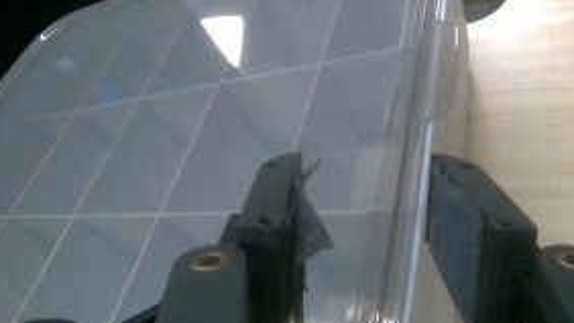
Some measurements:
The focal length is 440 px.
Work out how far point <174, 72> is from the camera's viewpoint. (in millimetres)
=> Approx. 283 millimetres.
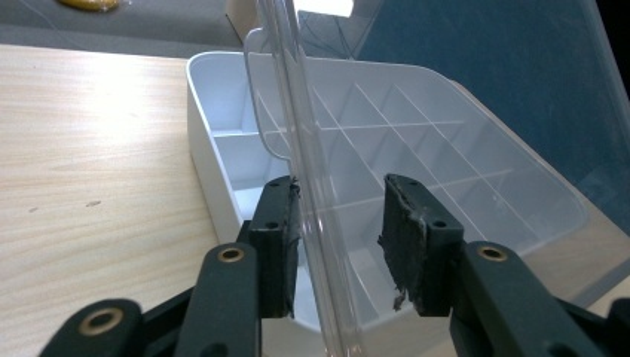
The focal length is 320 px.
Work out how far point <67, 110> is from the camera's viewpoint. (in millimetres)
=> Approx. 270 millimetres.
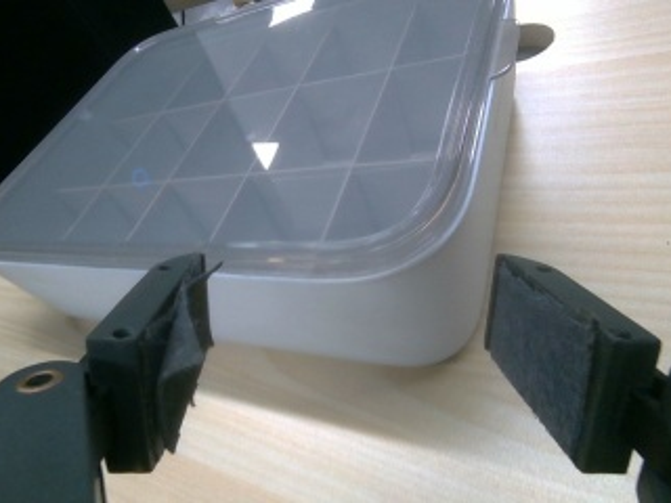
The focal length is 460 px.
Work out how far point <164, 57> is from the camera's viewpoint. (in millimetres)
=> Approx. 375 millimetres.
